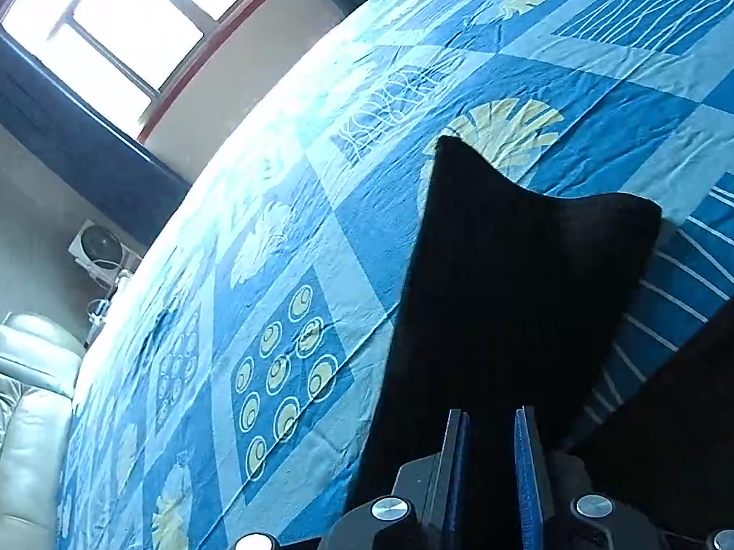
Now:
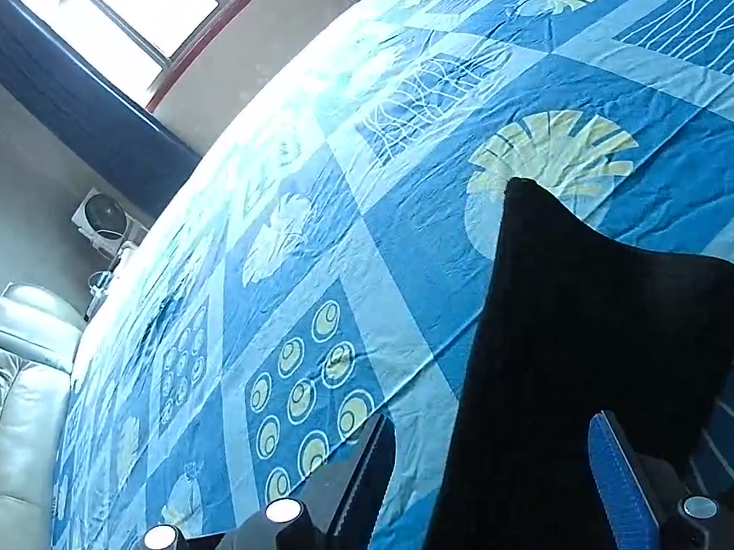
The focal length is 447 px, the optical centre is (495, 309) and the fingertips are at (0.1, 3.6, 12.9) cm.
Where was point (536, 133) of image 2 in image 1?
[479, 121]
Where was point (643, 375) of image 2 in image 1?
[551, 296]
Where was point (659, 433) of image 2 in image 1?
[569, 345]
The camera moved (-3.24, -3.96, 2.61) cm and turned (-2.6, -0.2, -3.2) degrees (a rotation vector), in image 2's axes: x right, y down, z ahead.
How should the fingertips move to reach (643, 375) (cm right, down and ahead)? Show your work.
Match in image 1: (551, 296)
Lens distortion: small
Without the rotation = (551, 296) rotated by (2.6, 0.2, 3.2) degrees = (554, 279)
Disparity in y = 279 - 375 = -96 px
Pixels from centre = 279 - 309 = -30 px
Depth = (focal length * move down - pixels from centre * move ahead) / disparity = (447 * (-3.96) - (-30) * 2.61) / (-96) = (-1770.12 - (-78.3)) / (-96) = -1691.82 / (-96) = 17.6 cm
Right of the camera ≈ 6.1 cm
Down from the camera ≈ 2.7 cm
Offset = (right, down, depth) - fingertips = (6.1, 2.7, 17.6) - (0.1, 3.6, 12.9) = (6.0, -0.9, 4.7) cm
If I closed now, would that point be between the fingertips? no
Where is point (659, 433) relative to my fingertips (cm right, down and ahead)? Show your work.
Match in image 1: (569, 345)
Lens distortion: too large to triangulate
Depth ≈ 16.5 cm
Right of the camera ≈ 6.5 cm
Down from the camera ≈ 4.9 cm
Offset = (right, down, depth) - fingertips = (6.5, 4.9, 16.5) - (0.1, 3.6, 12.9) = (6.4, 1.3, 3.6) cm
If I closed now, would that point be between the fingertips? no
